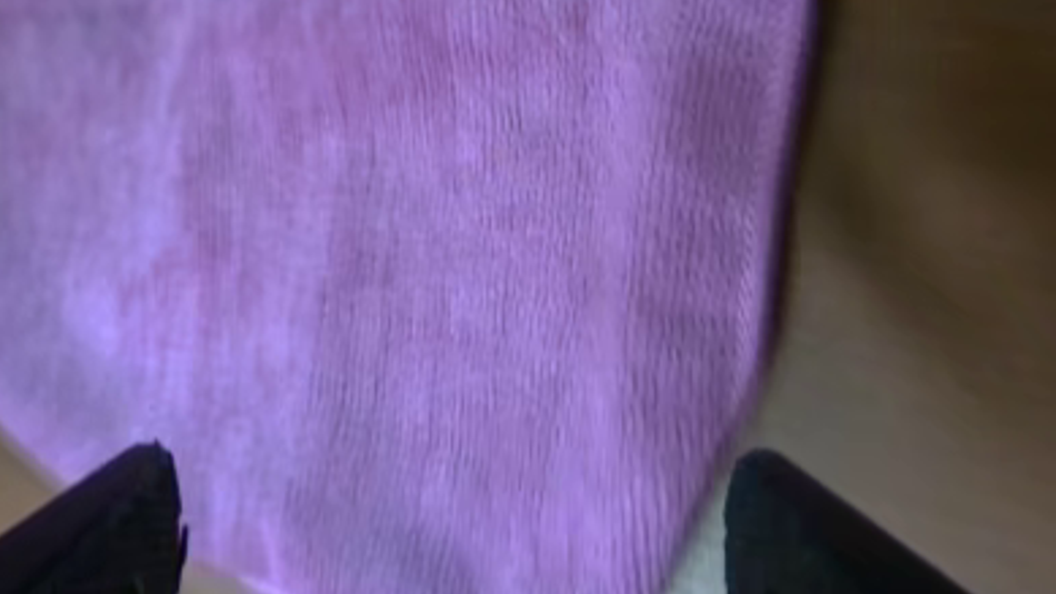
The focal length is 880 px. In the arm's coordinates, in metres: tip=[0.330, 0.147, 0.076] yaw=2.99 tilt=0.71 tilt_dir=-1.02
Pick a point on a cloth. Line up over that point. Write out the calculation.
Cloth: pixel (346, 142)
Where the gripper would land: (659, 413)
Gap right in the picture ≈ -0.074 m
Gap up in the picture ≈ 0.058 m
Picture right, in the arm's axes = (cos(yaw), sin(yaw)) = (cos(2.99), sin(2.99)) = (-0.989, 0.151)
Picture up, in the arm's axes = (-sin(yaw), cos(yaw)) = (-0.151, -0.989)
Move = gap right × picture right + gap up × picture up = -0.074 × (-0.989, 0.151) + 0.058 × (-0.151, -0.989) = (0.064, -0.069) m
Target = tip + move = (0.330, 0.147) + (0.064, -0.069) = (0.394, 0.078) m
Distance to move = √(0.064² + (-0.069)²) = 0.094 m
Lined up already (within 0.02 m)? 0.094 ≥ 0.02, so no
